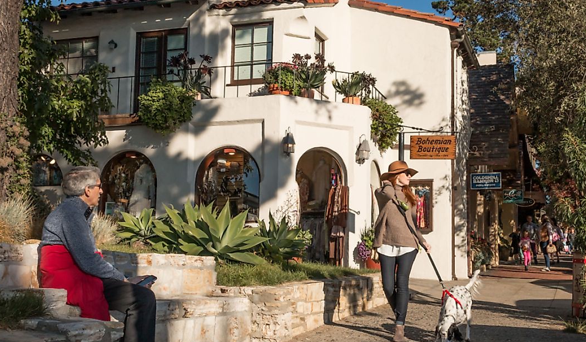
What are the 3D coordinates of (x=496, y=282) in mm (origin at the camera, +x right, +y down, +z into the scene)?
(4834, 2644, 15771)

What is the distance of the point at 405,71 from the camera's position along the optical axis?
17.8m

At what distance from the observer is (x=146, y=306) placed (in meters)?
4.83

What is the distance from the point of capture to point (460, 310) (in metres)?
7.03

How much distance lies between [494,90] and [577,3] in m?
4.95

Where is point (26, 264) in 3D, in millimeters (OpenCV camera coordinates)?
(-2123, 747, 5390)

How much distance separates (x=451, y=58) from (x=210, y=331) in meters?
13.1

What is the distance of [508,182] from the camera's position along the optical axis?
24.1m

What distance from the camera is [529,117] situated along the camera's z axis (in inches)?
713

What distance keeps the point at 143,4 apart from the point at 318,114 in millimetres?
5250

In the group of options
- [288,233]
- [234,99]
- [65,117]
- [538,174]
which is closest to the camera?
[288,233]

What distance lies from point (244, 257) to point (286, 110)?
6734 millimetres

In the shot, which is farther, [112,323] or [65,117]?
[65,117]

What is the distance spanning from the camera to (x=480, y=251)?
1934cm

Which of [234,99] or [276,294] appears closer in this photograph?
[276,294]

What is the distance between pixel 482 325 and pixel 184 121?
8896mm

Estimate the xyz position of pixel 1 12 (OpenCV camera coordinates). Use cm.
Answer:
(-334, -182, 784)

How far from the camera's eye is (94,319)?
4.57m

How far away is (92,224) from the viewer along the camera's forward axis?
8.21 m

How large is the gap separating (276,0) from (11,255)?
38.2 feet

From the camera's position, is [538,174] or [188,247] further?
[538,174]

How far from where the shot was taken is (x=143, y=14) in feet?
56.5

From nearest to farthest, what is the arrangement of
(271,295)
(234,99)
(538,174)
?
1. (271,295)
2. (234,99)
3. (538,174)
